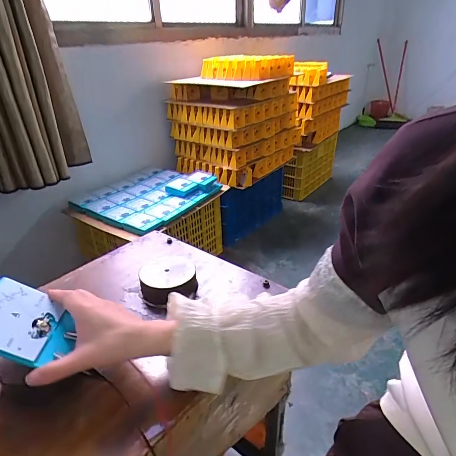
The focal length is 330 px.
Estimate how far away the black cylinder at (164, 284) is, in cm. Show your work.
Edge pixels: (139, 282), (198, 282)
Real span ≈ 9.9 cm
Span in the image = 198 − 139 = 59 px
Distance from the camera = focal length × real span ÷ span in the image = 330 × 9.9 ÷ 59 = 55.4 cm
